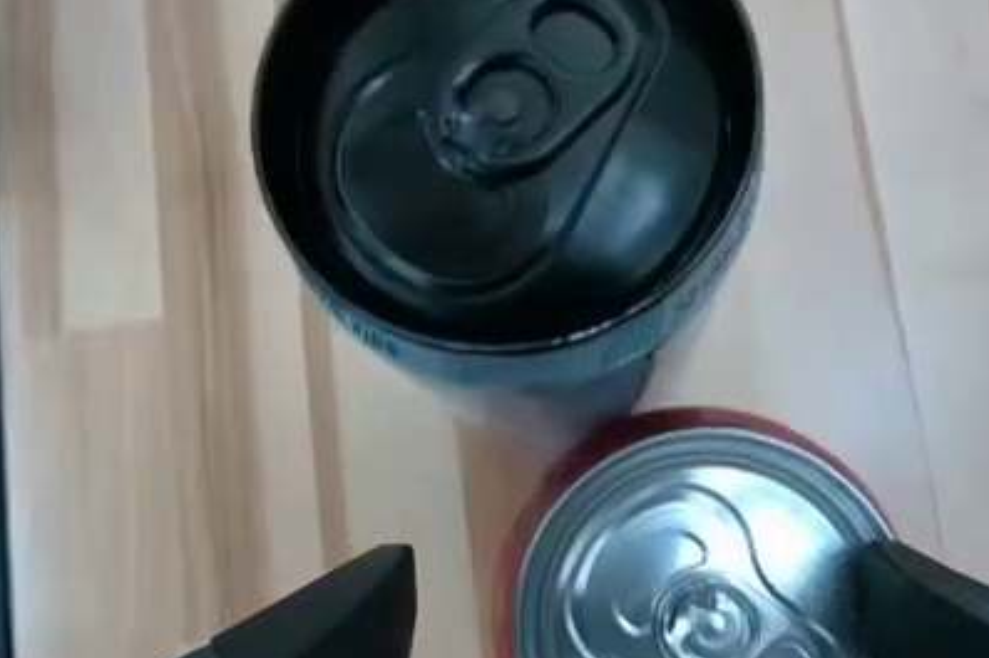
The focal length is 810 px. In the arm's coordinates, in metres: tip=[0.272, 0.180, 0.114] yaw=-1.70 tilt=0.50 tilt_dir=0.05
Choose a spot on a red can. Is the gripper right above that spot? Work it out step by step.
Red can: pixel (701, 624)
Where the gripper would land: (645, 581)
Error right in the picture ≈ 0.008 m
Error up in the picture ≈ -0.006 m
Picture right, in the arm's axes = (cos(yaw), sin(yaw)) = (cos(-1.70), sin(-1.70)) = (-0.129, -0.992)
Picture up, in the arm's axes = (-sin(yaw), cos(yaw)) = (0.992, -0.129)
Move = error right × picture right + error up × picture up = 0.008 × (-0.129, -0.992) + (-0.006) × (0.992, -0.129) = (-0.007, -0.007) m
Goal = tip + move = (0.272, 0.180) + (-0.007, -0.007) = (0.265, 0.173) m
Length of the move = √((-0.007)² + (-0.007)²) = 0.010 m
Lined up (within 0.02 m)? 0.010 < 0.02, so yes
